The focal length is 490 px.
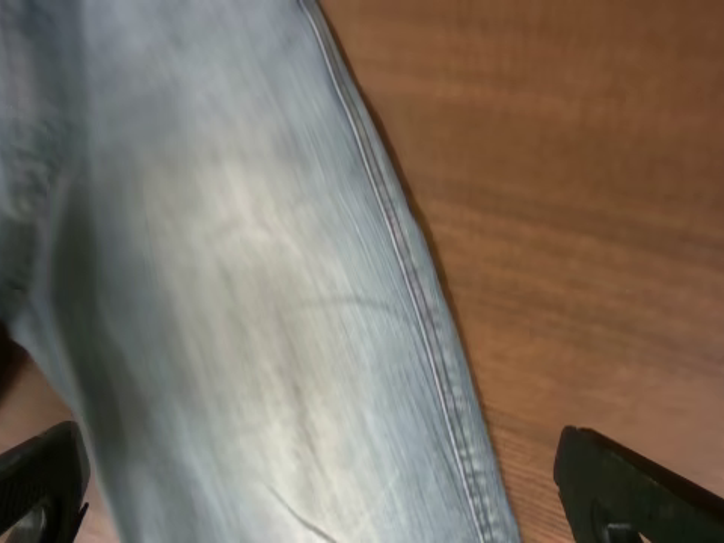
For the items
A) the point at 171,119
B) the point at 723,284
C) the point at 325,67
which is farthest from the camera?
the point at 171,119

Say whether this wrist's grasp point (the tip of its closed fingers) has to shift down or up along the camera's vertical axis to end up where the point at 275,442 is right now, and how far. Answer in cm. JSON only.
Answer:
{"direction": "down", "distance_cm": 5.9}

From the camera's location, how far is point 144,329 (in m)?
0.29

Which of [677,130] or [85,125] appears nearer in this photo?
[677,130]

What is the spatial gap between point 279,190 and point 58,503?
215 mm

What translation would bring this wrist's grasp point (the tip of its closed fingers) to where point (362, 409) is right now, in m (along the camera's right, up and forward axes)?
(0.006, -0.037, 0.161)

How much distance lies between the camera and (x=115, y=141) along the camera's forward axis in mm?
310

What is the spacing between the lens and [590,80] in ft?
0.81

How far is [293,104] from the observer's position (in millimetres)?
282

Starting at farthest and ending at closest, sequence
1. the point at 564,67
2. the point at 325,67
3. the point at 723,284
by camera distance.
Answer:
1. the point at 325,67
2. the point at 564,67
3. the point at 723,284

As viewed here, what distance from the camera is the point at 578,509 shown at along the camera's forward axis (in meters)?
0.09

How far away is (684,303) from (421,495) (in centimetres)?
15.1

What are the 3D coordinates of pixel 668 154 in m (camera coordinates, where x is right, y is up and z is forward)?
(0.143, 0.055, 0.236)

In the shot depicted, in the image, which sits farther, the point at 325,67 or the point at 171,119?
the point at 171,119

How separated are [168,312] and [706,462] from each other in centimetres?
28.0

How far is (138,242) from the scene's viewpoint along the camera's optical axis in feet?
0.97

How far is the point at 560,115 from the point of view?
248mm

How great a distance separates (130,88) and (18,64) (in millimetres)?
85

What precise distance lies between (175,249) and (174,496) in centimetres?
14.4

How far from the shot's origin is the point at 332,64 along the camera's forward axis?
0.28 meters

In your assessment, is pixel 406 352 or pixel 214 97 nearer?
pixel 406 352

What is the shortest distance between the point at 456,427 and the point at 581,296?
8.7cm

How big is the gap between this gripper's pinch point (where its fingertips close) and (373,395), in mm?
163

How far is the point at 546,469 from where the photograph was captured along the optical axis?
233mm

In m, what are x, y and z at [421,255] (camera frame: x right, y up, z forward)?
(0.030, 0.008, 0.257)

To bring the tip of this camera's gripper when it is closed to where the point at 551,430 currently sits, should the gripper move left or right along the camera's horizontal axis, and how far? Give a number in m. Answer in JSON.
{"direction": "right", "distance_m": 0.094}

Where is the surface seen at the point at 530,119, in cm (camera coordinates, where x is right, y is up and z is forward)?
(8.4, 7.7, 25.2)
